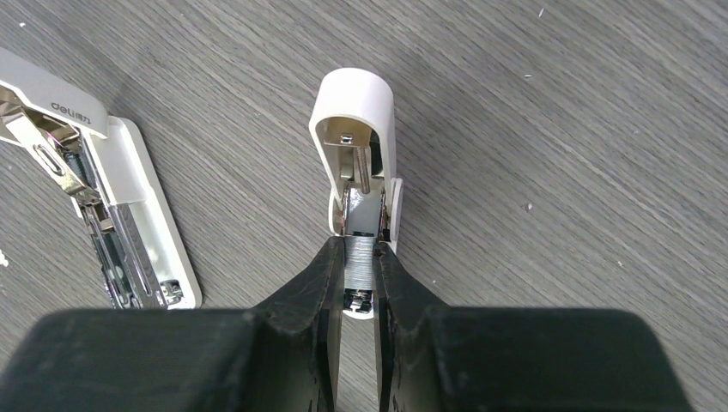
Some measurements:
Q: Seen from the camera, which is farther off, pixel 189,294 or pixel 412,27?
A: Pixel 189,294
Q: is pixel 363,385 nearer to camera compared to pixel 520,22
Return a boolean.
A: False
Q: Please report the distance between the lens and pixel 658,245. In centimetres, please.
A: 15.2cm
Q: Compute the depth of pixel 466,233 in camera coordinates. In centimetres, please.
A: 16.4cm
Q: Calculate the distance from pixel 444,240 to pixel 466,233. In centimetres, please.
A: 1.0cm
